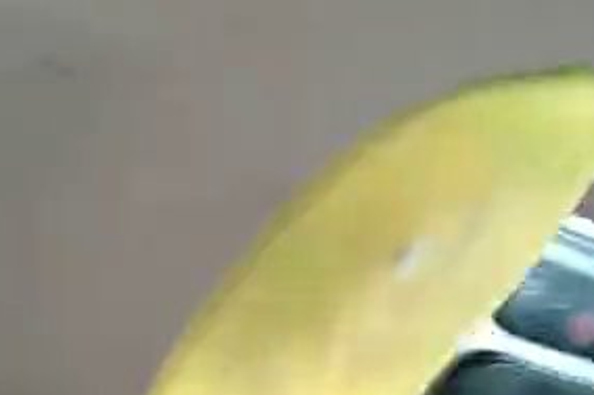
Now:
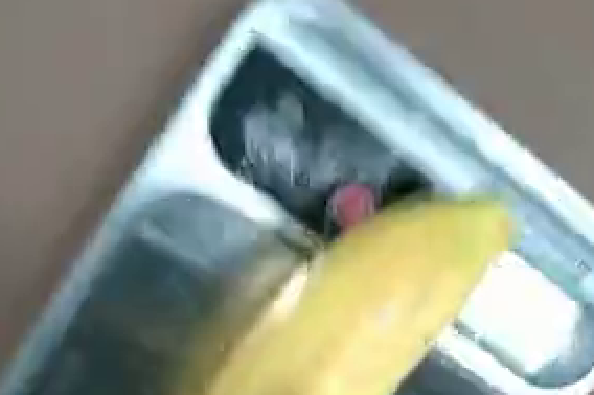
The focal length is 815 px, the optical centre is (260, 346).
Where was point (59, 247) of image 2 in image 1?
out of view
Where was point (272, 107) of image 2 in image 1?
hidden
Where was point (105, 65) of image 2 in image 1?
hidden
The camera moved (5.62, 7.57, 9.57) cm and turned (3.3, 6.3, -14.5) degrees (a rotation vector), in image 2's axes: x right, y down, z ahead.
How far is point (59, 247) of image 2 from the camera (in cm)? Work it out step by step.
In image 1: out of view, so can't triangulate
Depth by eye ≈ 24.3 cm
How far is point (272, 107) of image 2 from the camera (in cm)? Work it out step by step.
In image 1: hidden, so can't triangulate
Depth by eye ≈ 22.6 cm
